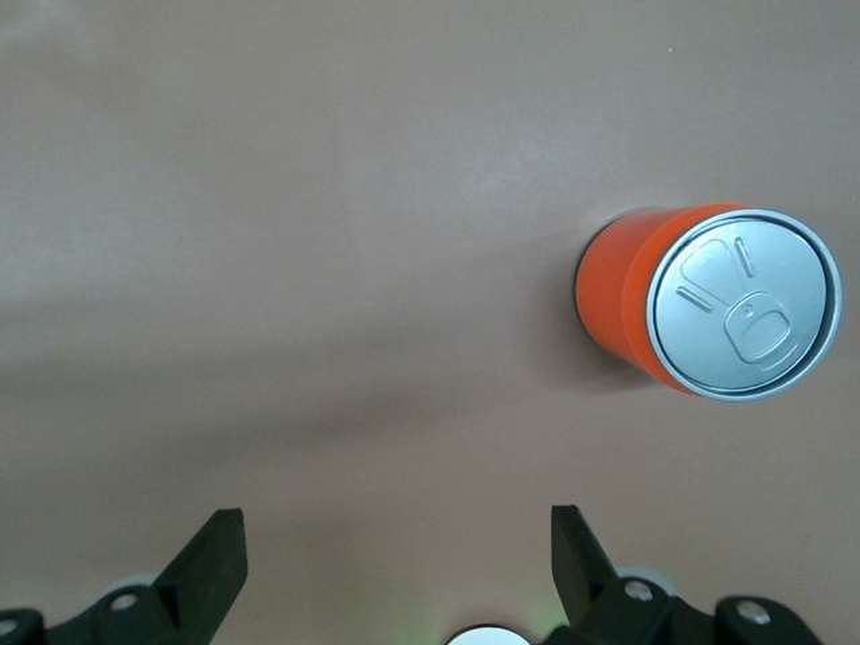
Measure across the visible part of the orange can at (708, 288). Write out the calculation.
Actual size ≈ 16.6 cm
Endpoints: (708, 204), (708, 395)
Size in the image = 395 - 204 = 191 px
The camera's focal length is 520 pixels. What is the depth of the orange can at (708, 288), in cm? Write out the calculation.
Depth = focal length × actual size / size in the image = 520 × 16.6 / 191 = 45.2 cm
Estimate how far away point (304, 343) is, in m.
0.657
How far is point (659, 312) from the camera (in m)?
0.442
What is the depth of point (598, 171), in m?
0.618
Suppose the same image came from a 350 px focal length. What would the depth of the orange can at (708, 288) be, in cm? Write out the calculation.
Depth = focal length × actual size / size in the image = 350 × 16.6 / 191 = 30.4 cm
